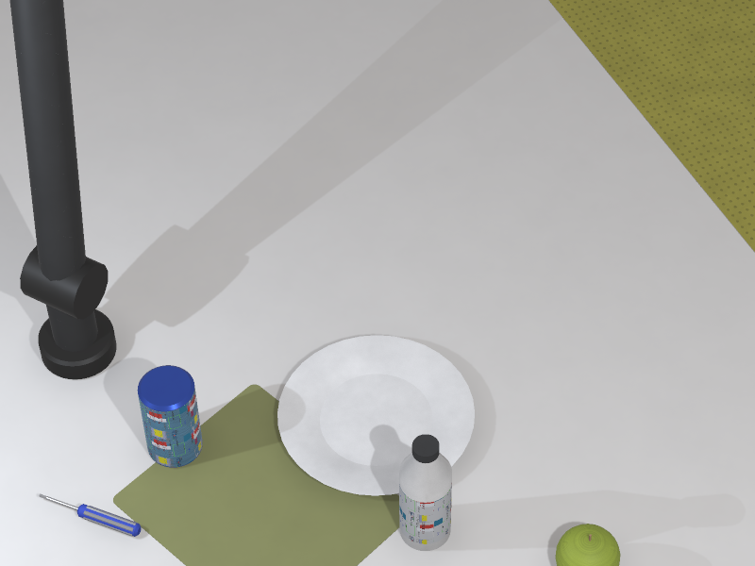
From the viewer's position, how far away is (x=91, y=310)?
2.445 meters

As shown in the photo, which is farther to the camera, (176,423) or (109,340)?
(109,340)

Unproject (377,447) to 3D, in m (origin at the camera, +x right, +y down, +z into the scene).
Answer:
(0.001, 0.197, 2.442)

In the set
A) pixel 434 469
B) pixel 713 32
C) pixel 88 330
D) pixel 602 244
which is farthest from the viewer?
pixel 713 32

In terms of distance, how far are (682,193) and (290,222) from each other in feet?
1.702

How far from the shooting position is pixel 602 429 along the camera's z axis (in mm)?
2460

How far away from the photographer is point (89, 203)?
2.704m

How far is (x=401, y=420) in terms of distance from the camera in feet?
8.095

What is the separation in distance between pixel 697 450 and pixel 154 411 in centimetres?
64.7

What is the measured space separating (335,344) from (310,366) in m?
0.044

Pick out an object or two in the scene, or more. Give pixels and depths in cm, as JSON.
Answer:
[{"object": "screwdriver", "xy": [102, 518], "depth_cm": 237.1}, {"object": "bottle", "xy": [425, 495], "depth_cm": 226.6}]

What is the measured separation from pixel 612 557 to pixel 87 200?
878 mm

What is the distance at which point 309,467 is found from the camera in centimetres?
241.2

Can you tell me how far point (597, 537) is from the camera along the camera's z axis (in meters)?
2.286

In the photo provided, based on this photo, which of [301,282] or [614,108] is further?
[614,108]

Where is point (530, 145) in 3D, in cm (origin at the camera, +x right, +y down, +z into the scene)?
(20.7, -18.5, 275.8)

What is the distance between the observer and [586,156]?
274.5 cm

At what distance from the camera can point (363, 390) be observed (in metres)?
2.497
